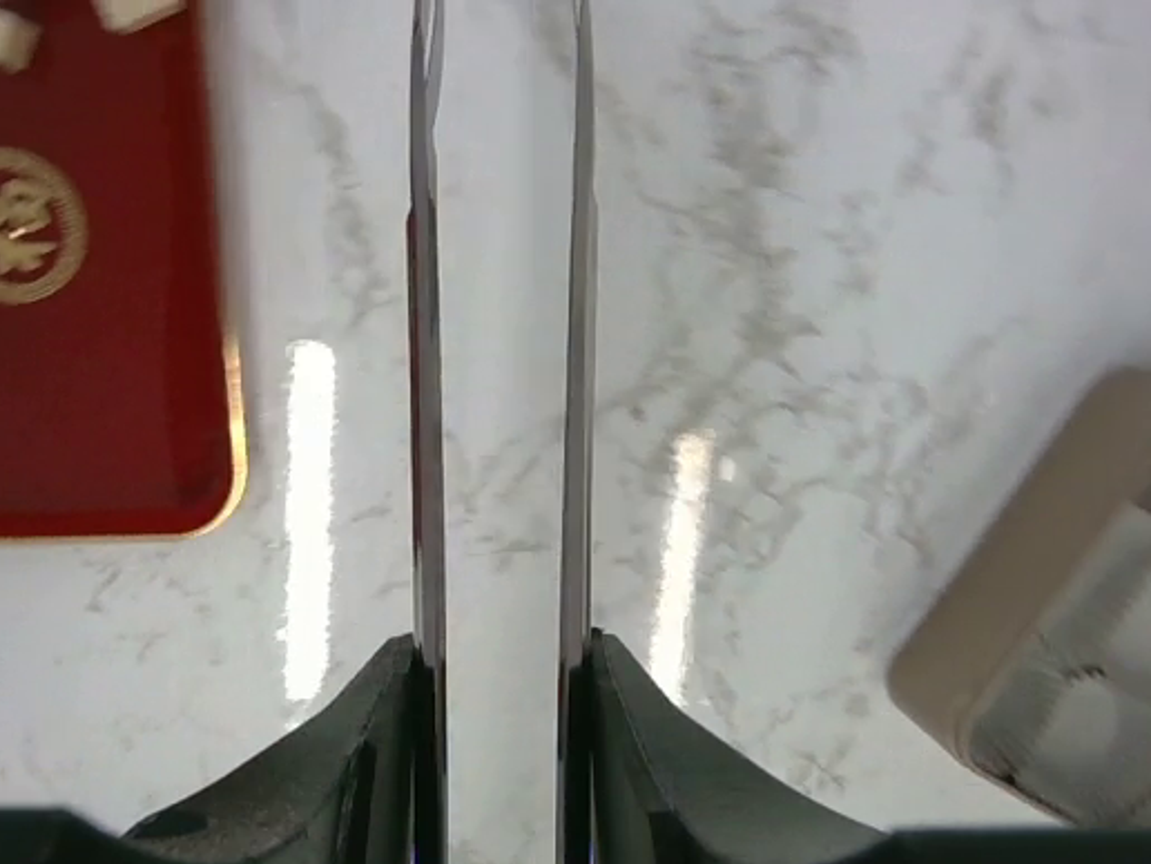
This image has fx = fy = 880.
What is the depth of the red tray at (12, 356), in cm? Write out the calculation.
True size ≈ 17.3 cm
Edge pixels: (15, 74), (15, 534)
Size in the image = 534 − 74 = 460 px
Distance = focal length × true size ÷ size in the image = 880 × 17.3 ÷ 460 = 33.1 cm
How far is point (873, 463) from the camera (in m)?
0.38
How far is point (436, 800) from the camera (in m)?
0.13
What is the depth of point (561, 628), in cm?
38.9
